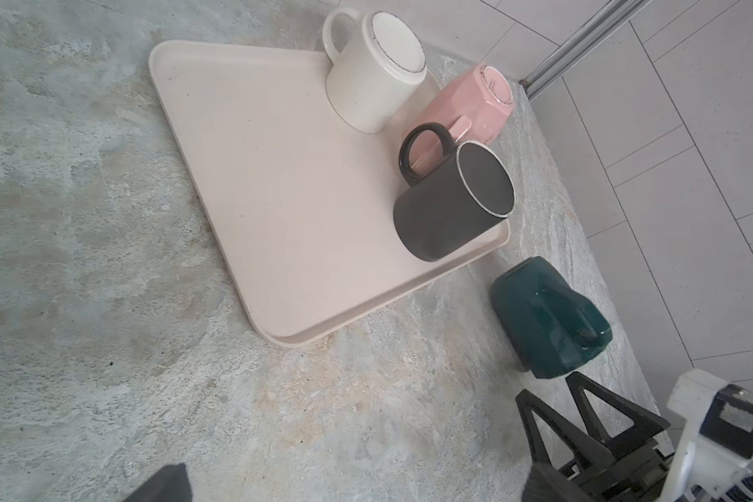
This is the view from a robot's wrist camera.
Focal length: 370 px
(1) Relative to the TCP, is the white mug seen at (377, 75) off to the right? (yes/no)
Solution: yes
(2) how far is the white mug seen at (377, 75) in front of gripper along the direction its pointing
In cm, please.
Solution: 34
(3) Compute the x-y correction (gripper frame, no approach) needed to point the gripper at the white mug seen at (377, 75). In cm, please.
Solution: 2 right, then 8 up
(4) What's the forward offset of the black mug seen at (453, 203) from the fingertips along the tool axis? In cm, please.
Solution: 26
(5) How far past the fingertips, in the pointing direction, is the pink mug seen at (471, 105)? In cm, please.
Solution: 35
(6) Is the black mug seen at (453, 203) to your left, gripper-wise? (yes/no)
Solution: no
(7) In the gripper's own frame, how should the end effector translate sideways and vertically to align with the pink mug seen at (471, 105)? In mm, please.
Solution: 115 right, then 56 up
